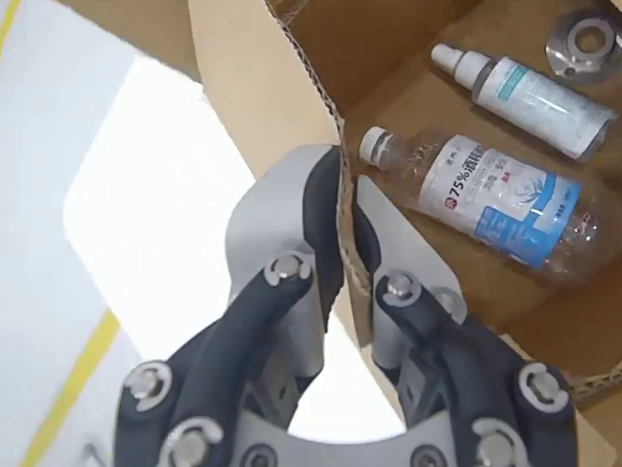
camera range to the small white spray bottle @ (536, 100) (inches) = 10.3
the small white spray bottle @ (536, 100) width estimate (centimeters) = 3.7
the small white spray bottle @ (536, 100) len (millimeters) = 134
